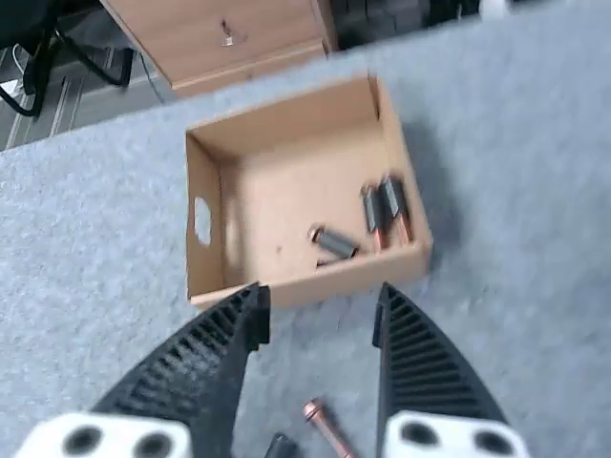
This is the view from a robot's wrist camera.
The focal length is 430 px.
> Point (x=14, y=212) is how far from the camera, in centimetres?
Approximately 54.9 cm
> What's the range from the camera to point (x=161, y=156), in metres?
Approximately 0.483 m
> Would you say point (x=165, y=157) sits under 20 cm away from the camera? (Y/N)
N
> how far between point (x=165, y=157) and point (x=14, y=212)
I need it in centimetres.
Approximately 23.0 cm
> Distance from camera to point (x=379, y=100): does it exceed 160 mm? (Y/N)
Y
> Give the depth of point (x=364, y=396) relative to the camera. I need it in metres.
Approximately 0.327 m
